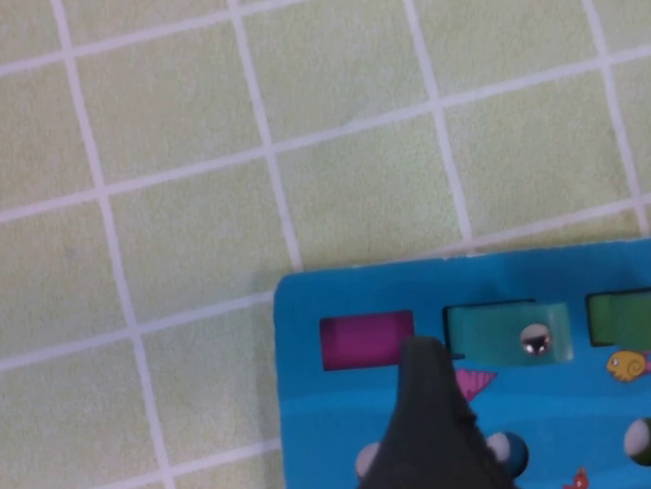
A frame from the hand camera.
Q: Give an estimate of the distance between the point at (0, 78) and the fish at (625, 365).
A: 189 mm
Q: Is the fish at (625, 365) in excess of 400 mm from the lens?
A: no
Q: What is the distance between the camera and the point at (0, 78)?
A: 183 mm
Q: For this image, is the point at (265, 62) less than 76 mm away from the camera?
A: no
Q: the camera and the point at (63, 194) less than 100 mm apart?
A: no
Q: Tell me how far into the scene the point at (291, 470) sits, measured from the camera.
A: 164 mm
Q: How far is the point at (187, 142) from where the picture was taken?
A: 178 mm
